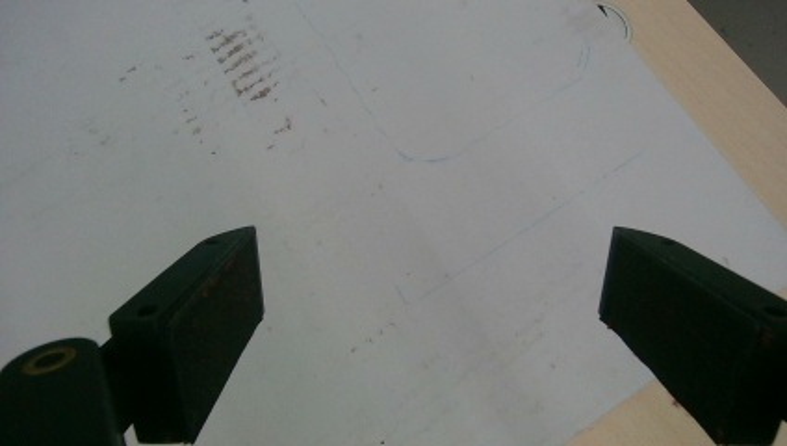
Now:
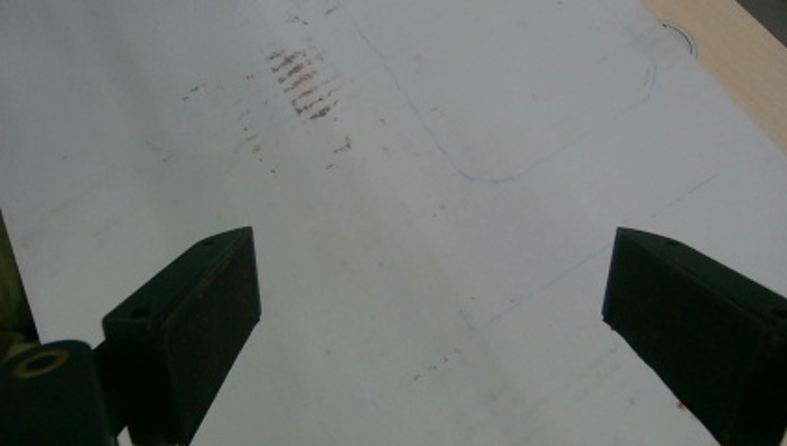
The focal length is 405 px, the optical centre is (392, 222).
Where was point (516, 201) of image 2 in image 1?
[452, 180]
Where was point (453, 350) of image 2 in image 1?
[389, 323]
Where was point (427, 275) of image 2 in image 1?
[365, 253]
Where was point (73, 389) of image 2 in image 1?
on the gripper
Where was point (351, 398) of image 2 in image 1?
[291, 371]
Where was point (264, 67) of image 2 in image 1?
[204, 47]
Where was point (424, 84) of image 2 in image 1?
[364, 64]
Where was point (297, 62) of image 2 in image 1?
[238, 41]
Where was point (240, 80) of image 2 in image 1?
[179, 60]
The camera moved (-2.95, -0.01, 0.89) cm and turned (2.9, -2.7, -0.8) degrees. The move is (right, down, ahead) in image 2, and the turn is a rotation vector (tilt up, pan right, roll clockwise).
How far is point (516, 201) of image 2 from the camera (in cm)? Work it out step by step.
In image 1: (452, 180)
Lens distortion: small
Without the rotation = (452, 180) rotated by (-2.9, 2.7, 0.8) degrees = (472, 201)
Parallax in x = 472 - 516 = -44 px
Pixels from centre = 472 - 392 = 80 px
Depth = (focal length × move right - pixels from centre × move ahead) / parallax = (405 × (-2.95) - 80 × 0.89) / (-44) = (-1194.75 - 71.2) / (-44) = -1265.95 / (-44) = 28.8 cm
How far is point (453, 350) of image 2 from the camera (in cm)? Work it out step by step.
In image 1: (389, 323)
Lens distortion: small
Without the rotation = (389, 323) rotated by (-2.9, 2.7, 0.8) degrees = (407, 345)
Parallax in x = 407 - 453 = -46 px
Pixels from centre = 407 - 392 = 15 px
Depth = (focal length × move right - pixels from centre × move ahead) / parallax = (405 × (-2.95) - 15 × 0.89) / (-46) = (-1194.75 - 13.35) / (-46) = -1208.1 / (-46) = 26.3 cm
